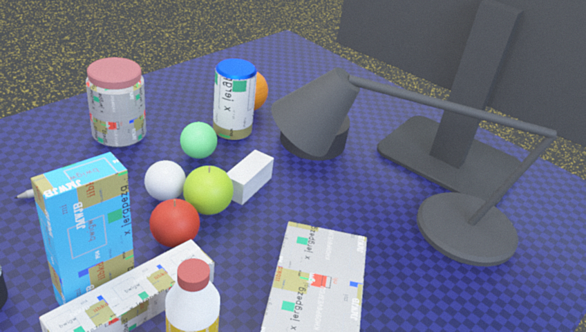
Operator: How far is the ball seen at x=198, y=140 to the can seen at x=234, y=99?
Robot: 4 in
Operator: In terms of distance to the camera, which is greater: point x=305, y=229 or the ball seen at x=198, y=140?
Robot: The ball seen at x=198, y=140
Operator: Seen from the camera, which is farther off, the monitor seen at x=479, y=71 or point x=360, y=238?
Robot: The monitor seen at x=479, y=71
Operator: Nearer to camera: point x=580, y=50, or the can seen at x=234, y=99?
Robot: Point x=580, y=50
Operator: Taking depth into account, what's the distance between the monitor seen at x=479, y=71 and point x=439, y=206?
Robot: 8 in
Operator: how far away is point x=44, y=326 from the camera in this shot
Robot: 22 in
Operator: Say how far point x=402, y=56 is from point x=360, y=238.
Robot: 15 in
